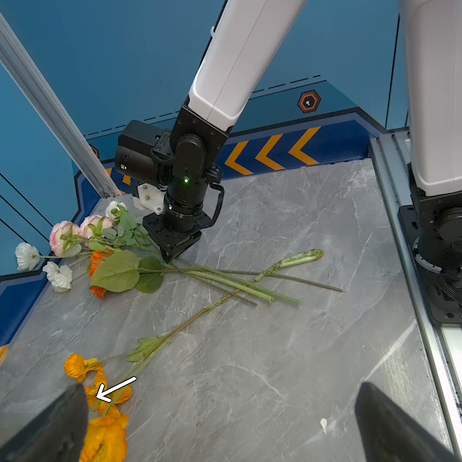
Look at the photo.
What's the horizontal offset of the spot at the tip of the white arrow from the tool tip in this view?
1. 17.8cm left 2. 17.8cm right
1.
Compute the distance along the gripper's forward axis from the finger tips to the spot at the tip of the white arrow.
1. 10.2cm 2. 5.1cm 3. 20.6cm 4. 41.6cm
3.
